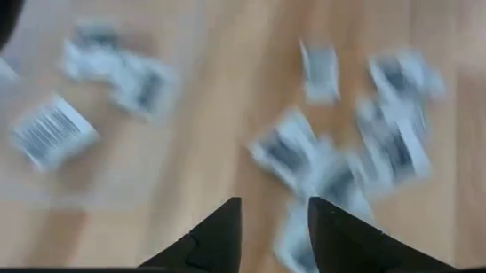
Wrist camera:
Pointing the fingers straight at the small packet at (54, 134) calls for a shift of 6.2 inches left and 0.1 inches up.
To be level with the small packet at (54, 134), the gripper must still advance 4.4 inches.
